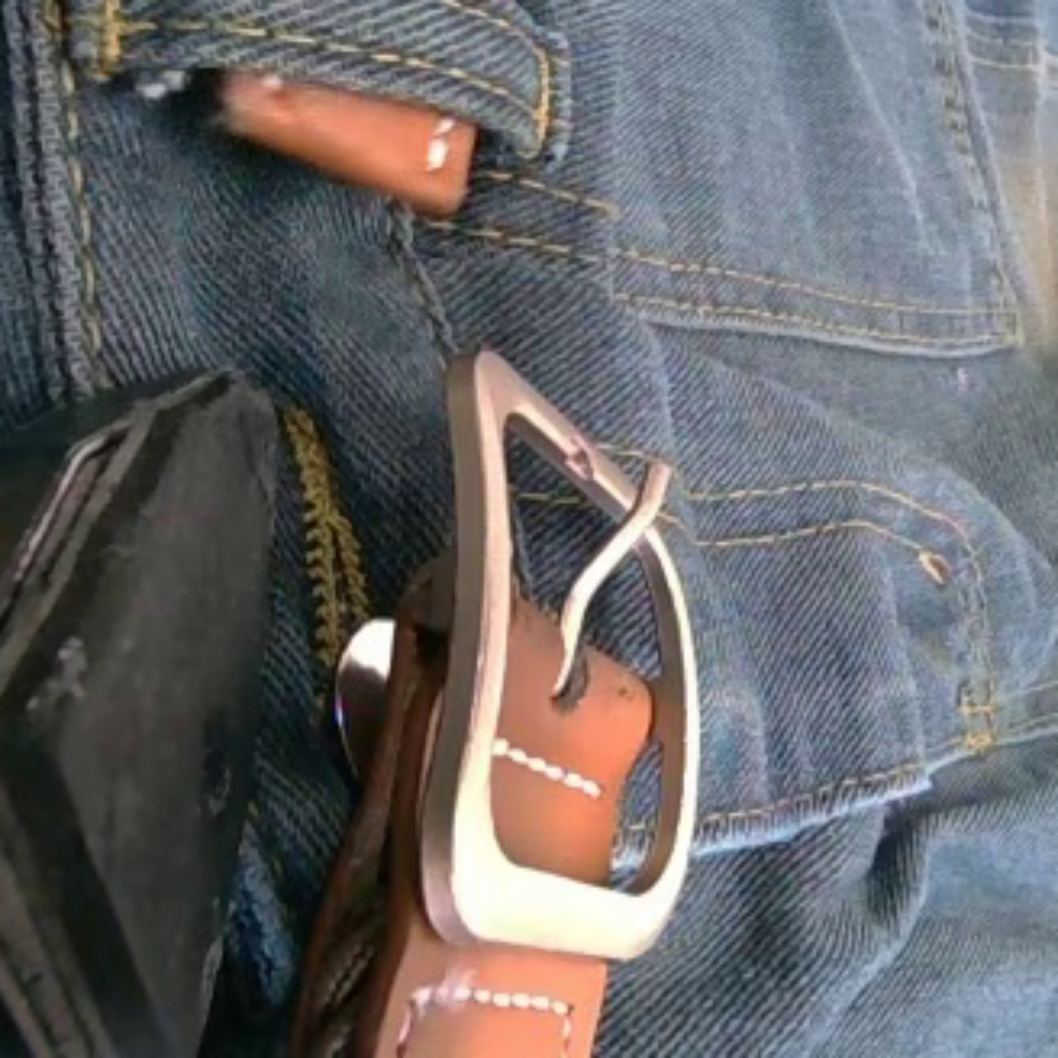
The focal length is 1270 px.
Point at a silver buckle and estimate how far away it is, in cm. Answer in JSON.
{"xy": [488, 898], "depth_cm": 8.6}
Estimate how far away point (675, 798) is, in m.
0.11
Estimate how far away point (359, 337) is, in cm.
11.2
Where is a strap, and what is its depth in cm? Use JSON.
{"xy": [459, 1049], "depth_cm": 8.7}
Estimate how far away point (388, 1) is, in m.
0.10
